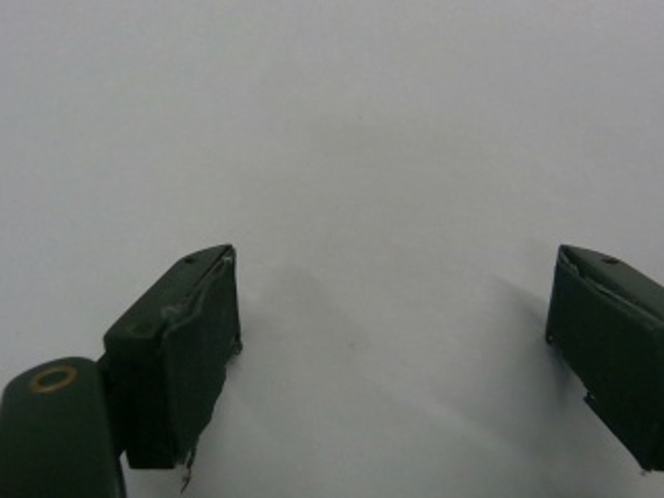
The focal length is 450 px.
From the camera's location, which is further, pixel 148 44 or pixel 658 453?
pixel 148 44

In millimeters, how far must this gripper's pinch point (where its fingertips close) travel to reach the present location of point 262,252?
35

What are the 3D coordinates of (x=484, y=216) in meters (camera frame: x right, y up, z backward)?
(0.043, 0.009, -0.123)

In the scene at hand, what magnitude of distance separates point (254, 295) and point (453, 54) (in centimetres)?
10.9

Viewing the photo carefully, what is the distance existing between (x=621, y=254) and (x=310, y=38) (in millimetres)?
124

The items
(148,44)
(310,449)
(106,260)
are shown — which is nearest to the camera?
(310,449)

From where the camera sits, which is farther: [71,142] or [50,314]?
[71,142]

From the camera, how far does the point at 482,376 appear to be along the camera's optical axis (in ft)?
0.336

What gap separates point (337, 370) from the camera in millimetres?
105

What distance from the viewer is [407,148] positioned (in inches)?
5.36

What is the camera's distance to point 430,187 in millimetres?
129

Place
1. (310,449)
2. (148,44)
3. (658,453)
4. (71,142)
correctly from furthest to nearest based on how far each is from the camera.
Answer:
(148,44), (71,142), (310,449), (658,453)

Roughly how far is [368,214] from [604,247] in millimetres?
64

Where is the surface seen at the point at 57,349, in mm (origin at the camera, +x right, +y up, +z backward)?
(-66, -24, -111)

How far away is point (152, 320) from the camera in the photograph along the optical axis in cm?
6.5

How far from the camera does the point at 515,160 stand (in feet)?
0.434

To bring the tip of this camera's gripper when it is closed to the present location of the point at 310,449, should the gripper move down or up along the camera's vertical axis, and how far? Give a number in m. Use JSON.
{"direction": "down", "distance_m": 0.037}

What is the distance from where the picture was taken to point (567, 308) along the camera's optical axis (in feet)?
0.272

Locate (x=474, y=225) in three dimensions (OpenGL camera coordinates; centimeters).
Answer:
(3.9, 0.7, -12.2)

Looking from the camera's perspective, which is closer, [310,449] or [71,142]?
[310,449]

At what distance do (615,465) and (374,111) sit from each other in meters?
0.114

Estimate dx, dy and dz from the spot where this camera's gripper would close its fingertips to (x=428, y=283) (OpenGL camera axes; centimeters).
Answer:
(1.0, -0.2, -0.3)

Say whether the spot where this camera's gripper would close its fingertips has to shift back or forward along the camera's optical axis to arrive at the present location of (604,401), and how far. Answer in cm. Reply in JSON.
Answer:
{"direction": "back", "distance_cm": 3.9}

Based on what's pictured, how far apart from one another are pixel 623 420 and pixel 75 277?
0.411 feet

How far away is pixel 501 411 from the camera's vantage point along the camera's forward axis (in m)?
0.099

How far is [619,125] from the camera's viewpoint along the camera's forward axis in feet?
0.451

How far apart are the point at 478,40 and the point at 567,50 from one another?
3.2 cm
